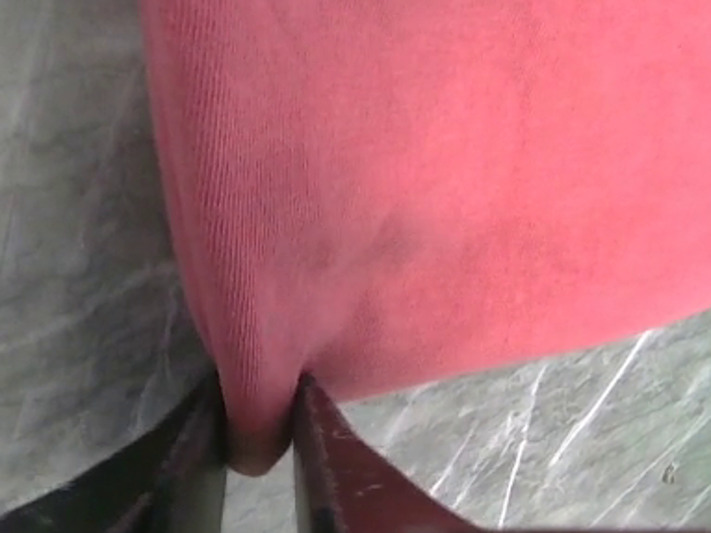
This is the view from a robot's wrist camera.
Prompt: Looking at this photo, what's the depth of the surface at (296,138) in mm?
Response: The camera is separated from the surface at (296,138) by 132 mm.

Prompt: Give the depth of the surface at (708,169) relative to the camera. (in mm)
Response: The surface at (708,169) appears at a camera distance of 189 mm.

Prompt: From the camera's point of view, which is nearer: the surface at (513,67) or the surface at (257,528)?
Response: Out of the surface at (513,67) and the surface at (257,528), closest to the camera is the surface at (513,67).

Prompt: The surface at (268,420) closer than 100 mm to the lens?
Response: No.

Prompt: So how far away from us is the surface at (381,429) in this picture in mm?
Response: The surface at (381,429) appears at a camera distance of 185 mm.

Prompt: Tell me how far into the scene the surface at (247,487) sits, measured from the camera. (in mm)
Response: The image puts the surface at (247,487) at a depth of 170 mm.

